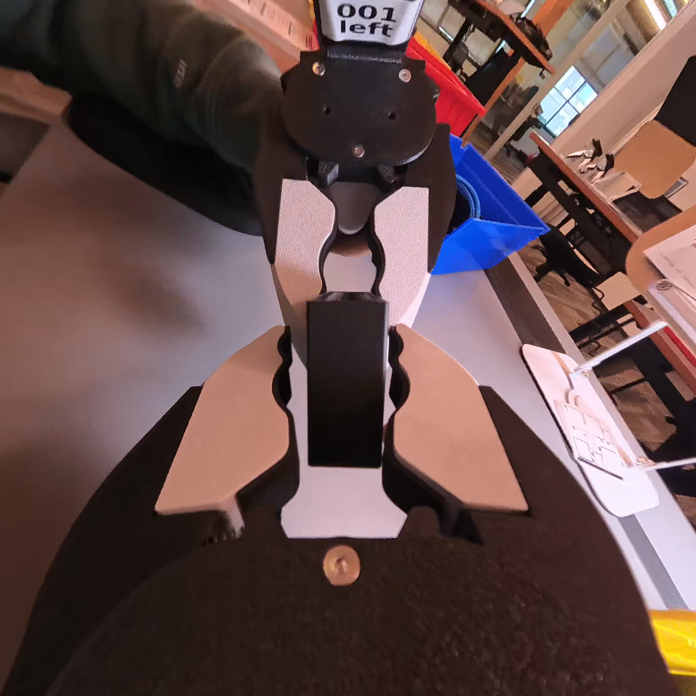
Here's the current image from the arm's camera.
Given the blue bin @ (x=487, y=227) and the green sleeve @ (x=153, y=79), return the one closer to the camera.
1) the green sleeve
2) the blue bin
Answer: 1
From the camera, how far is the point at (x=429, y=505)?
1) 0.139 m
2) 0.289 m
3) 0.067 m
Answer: 3
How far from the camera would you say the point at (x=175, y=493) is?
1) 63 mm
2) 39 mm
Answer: 1
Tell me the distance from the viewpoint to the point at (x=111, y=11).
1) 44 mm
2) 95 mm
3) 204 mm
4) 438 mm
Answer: 3
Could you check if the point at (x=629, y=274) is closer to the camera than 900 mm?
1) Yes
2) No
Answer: 1
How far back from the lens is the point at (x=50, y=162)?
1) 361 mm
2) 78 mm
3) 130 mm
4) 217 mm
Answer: 4
